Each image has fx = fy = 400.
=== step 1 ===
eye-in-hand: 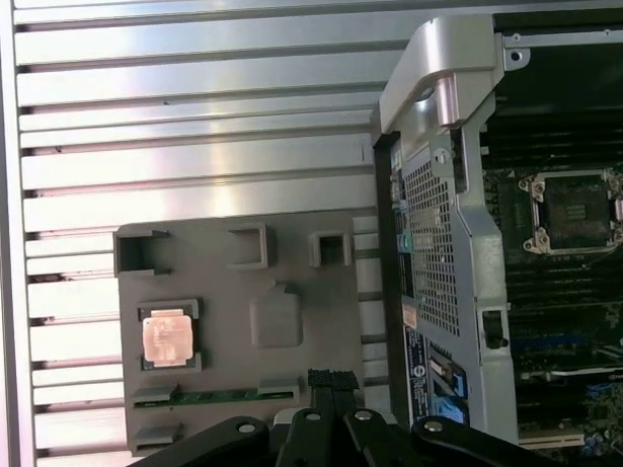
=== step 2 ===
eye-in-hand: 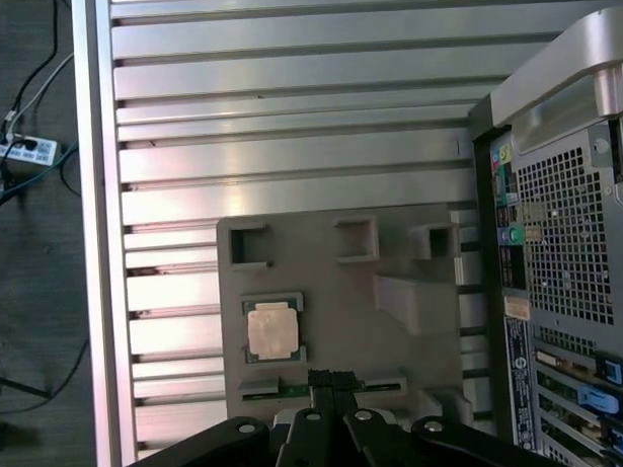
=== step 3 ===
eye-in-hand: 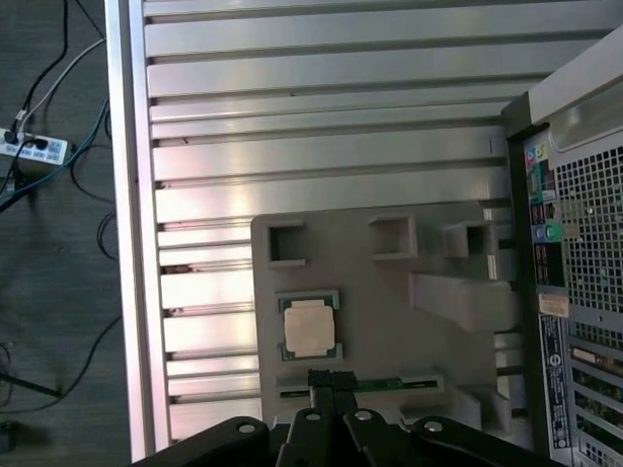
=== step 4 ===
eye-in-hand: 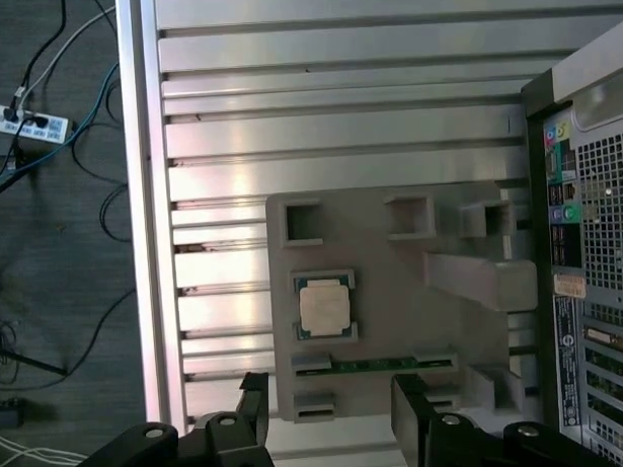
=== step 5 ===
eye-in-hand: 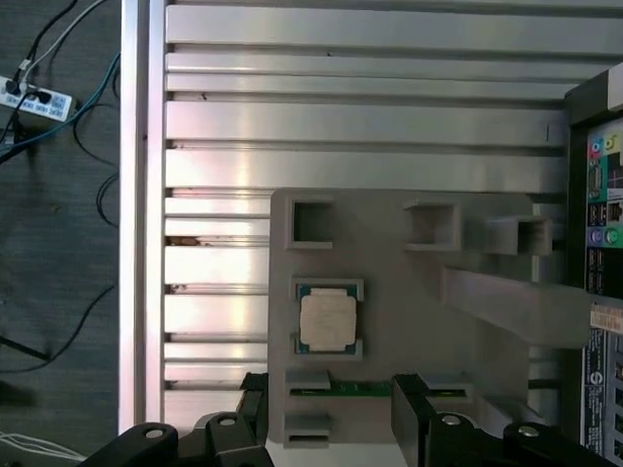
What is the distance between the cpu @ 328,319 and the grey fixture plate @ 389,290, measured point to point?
2.2in.
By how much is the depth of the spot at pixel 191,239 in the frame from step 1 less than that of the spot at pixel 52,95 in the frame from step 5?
29.0in.
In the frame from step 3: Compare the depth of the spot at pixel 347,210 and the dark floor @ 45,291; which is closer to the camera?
The spot at pixel 347,210.
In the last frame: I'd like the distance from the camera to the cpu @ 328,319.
12.2in.
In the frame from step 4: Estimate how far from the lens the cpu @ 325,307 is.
13.8in.
